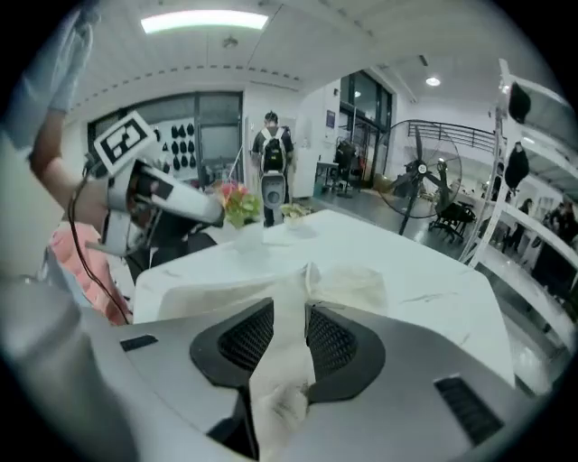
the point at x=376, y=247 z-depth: 347 millimeters.
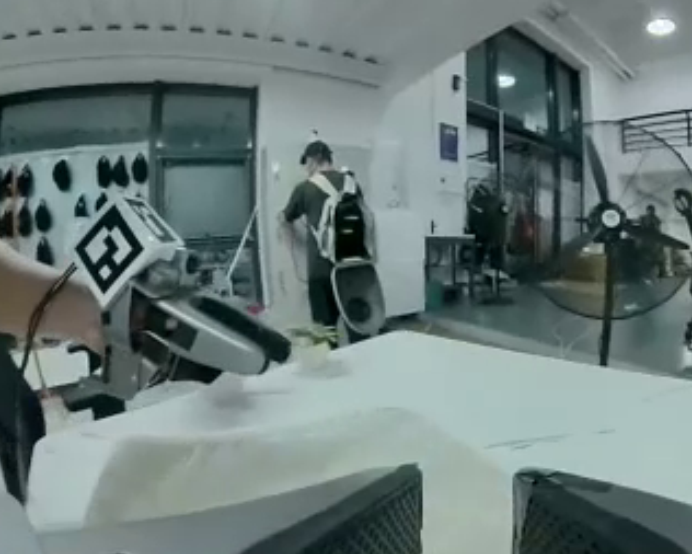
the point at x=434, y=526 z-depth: 198 millimeters.
